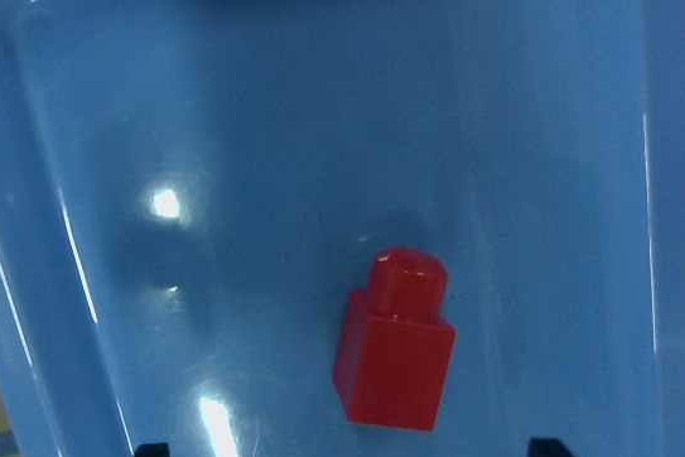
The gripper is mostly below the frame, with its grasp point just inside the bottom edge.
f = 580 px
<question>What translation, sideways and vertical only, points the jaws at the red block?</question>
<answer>Right: 0.7 inches, then up: 0.7 inches</answer>
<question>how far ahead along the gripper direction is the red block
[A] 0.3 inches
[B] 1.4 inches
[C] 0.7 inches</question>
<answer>B</answer>
